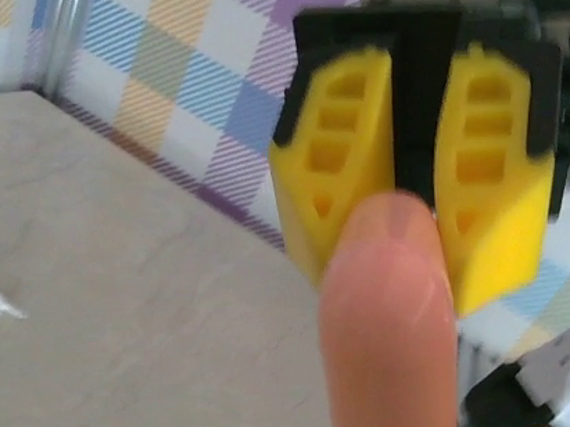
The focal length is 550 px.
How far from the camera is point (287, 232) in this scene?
0.437ft

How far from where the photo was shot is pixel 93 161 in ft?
2.479

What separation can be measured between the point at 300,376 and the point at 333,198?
0.466 metres

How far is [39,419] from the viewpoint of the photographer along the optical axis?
39.7 cm

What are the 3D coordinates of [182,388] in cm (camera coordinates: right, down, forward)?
(-9.0, 15.5, 47.7)

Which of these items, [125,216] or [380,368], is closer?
[380,368]

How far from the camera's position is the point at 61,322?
48.6 cm

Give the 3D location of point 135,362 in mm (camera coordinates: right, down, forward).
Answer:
(-132, 132, 481)

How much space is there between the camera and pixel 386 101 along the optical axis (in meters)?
0.141

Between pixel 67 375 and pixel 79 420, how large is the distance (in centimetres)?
4.5

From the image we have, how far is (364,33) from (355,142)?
4.9cm

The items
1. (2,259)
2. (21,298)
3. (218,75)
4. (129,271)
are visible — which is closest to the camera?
(21,298)

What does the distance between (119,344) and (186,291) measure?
116 millimetres

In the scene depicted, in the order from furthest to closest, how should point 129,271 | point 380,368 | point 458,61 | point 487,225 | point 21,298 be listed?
point 129,271
point 21,298
point 458,61
point 487,225
point 380,368

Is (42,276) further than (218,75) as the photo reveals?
No

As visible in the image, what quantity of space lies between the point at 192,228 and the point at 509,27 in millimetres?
607

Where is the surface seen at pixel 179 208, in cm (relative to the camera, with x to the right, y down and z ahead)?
(-13.9, -0.5, 74.2)

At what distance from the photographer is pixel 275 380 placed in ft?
1.750

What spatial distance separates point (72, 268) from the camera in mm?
554

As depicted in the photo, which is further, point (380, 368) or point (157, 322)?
point (157, 322)

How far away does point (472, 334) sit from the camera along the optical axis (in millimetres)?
769

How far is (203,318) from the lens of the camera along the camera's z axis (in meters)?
0.570
